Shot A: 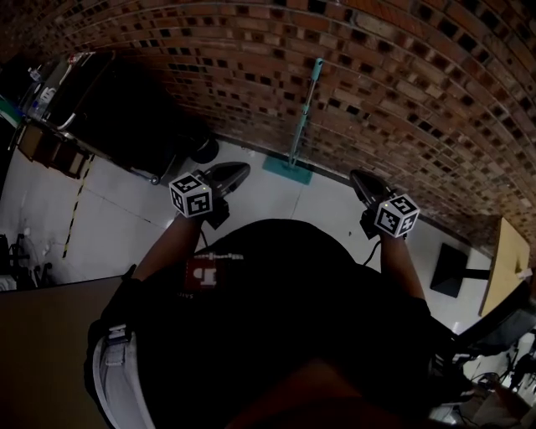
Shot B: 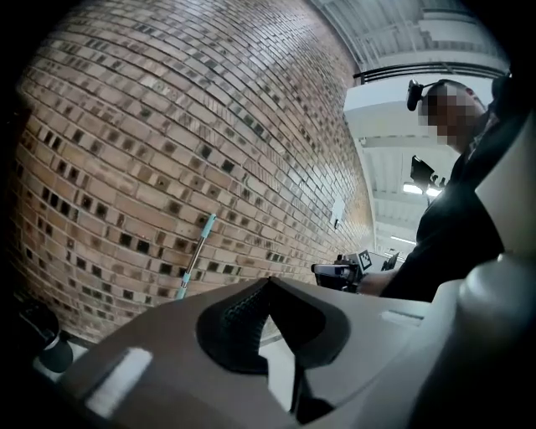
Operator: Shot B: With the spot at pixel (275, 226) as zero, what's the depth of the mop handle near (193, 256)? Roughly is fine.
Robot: -27 centimeters
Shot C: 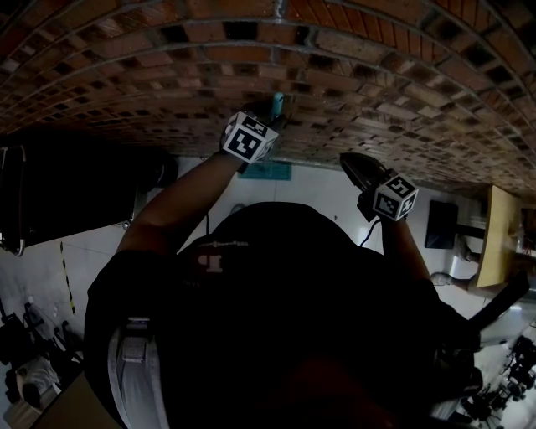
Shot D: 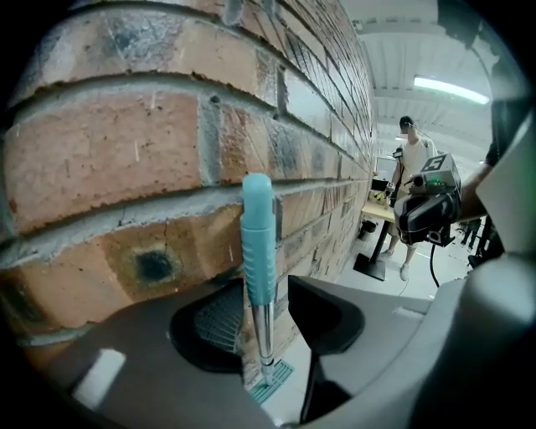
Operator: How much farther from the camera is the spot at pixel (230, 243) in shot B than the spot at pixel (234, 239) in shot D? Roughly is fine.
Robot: 47 centimeters
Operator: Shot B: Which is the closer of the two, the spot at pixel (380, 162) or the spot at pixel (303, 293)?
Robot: the spot at pixel (303, 293)
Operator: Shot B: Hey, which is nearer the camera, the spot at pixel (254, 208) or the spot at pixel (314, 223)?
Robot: the spot at pixel (254, 208)
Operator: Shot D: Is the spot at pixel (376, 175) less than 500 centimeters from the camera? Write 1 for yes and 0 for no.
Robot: 1
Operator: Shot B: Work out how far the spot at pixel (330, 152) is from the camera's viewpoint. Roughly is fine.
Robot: 97 centimeters
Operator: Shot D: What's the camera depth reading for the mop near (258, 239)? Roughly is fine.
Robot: 8 centimeters
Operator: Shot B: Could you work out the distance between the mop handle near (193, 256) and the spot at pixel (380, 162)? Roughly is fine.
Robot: 297 centimeters
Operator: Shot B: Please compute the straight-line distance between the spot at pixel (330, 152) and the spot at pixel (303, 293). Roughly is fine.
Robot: 120 centimeters
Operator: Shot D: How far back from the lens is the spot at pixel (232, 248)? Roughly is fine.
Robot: 9 centimeters
